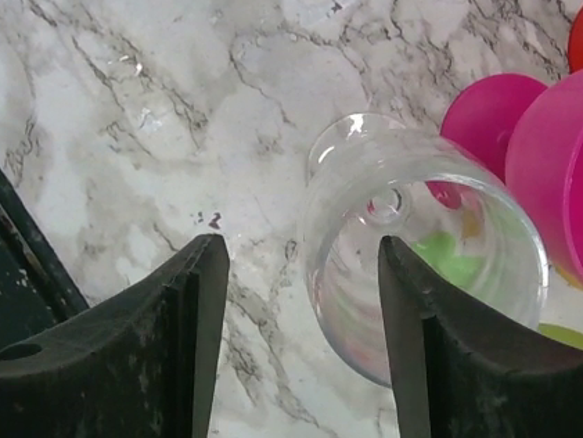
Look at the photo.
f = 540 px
distance camera to pixel (x=285, y=71): 29.6 cm
pixel (x=335, y=89) camera distance: 29.7 cm
pixel (x=137, y=136) distance to camera: 30.9 cm
pixel (x=222, y=416) camera range: 34.9 cm
